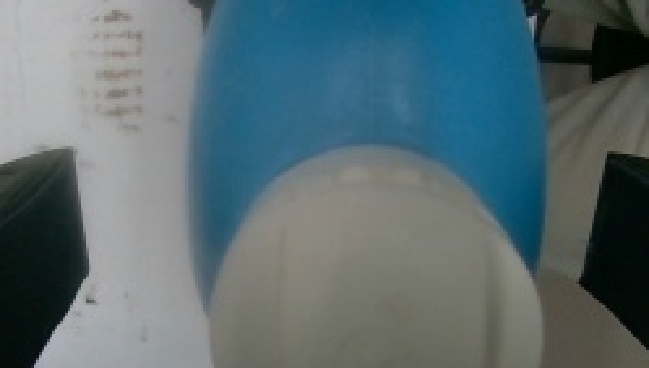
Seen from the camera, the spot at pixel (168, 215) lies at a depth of 34.8 centimeters.
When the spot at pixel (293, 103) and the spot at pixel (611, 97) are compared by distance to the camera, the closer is the spot at pixel (293, 103).
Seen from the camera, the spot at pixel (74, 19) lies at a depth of 32.3 centimeters.
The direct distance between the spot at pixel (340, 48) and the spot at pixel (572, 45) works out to 85.4 centimeters.
